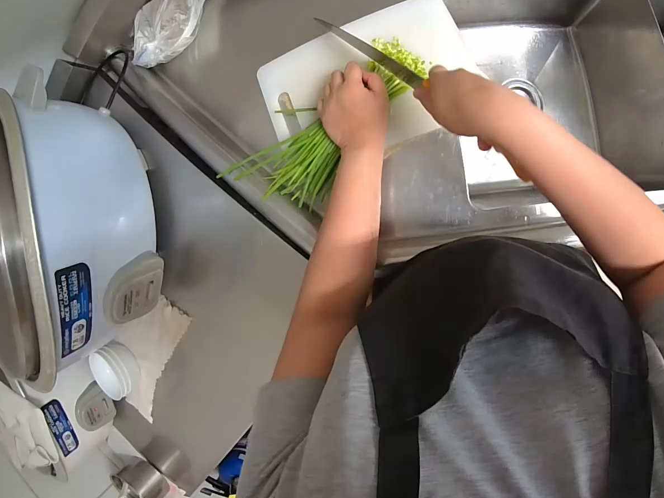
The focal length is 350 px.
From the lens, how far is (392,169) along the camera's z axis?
0.498 meters

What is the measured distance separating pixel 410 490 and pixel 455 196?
37.6cm

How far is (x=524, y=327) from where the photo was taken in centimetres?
21.2

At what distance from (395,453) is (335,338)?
5.61 inches

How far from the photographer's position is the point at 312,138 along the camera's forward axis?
45.0 cm

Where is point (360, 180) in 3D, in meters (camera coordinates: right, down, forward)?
(0.032, -0.079, 0.390)

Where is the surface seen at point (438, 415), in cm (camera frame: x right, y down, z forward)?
(6.4, 10.6, 19.1)

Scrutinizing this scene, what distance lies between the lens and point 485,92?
24.3cm

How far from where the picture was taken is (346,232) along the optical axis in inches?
14.85

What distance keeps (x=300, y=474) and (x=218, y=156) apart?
0.420 m

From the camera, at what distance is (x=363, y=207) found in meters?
0.386

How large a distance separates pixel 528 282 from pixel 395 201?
34.3cm

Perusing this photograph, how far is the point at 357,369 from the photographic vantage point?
239mm

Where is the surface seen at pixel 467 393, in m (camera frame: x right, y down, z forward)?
(0.084, 0.093, 0.193)

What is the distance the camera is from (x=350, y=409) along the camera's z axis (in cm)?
21.6

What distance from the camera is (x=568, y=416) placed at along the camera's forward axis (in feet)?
0.470

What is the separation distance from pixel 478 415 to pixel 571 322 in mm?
82

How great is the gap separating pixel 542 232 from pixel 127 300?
56.9cm
